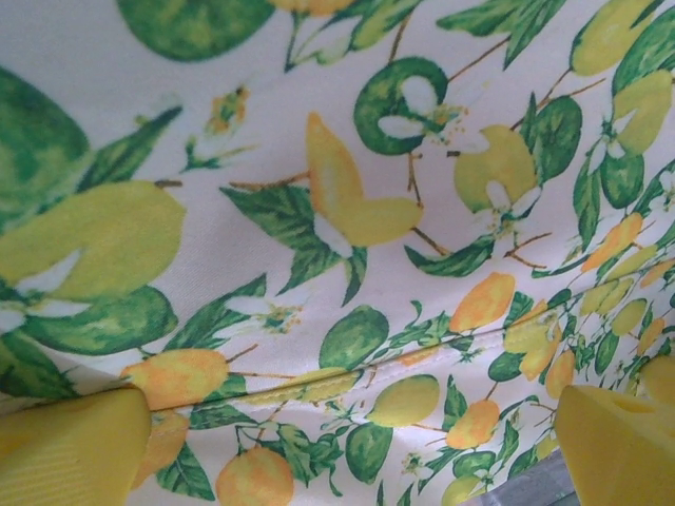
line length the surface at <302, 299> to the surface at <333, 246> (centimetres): 1.4
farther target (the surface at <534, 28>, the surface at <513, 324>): surface at <513, 324>
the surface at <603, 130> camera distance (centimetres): 10.7
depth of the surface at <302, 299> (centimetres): 9.1
